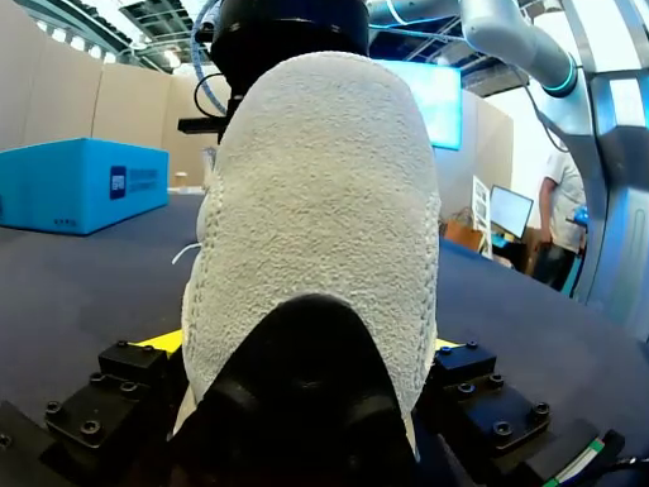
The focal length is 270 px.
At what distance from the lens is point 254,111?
65 millimetres

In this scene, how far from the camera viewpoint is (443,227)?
55.14 inches

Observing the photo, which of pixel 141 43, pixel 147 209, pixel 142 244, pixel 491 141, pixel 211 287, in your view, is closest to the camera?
pixel 211 287

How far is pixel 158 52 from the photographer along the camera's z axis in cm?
400.1

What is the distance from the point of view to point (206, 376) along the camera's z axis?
56 mm

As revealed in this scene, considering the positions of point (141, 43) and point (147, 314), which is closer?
point (147, 314)

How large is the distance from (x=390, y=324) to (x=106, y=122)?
8.725 feet

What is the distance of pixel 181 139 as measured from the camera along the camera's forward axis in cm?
219.3

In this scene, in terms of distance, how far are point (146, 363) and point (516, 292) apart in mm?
342

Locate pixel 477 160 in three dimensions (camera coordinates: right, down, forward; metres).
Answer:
(1.485, -0.767, 2.175)

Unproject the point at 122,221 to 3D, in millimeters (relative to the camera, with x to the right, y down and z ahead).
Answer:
(-357, -34, 375)

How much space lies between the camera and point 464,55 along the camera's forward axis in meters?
3.44

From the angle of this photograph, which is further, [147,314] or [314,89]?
[147,314]

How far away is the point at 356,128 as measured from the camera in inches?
2.57

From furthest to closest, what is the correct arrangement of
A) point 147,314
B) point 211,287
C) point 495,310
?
point 495,310 → point 147,314 → point 211,287

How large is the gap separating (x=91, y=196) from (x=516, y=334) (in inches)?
20.42

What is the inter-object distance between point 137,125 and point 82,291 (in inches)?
103.20

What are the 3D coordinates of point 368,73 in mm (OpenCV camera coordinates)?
(14, -49, 67)

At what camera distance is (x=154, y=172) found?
501 mm

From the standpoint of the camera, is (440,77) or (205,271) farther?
(440,77)

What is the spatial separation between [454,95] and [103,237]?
6.907 feet

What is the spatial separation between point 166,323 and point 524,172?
3286mm

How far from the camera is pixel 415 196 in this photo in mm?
67
